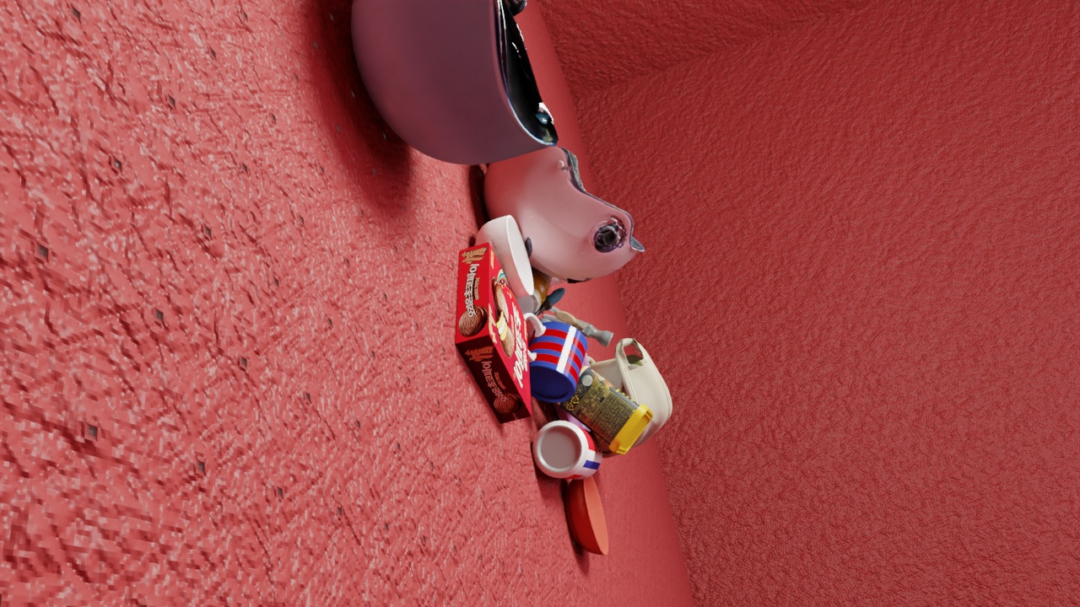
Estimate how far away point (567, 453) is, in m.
0.976
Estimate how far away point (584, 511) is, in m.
1.075
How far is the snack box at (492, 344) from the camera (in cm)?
86.4
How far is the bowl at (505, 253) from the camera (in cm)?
96.1
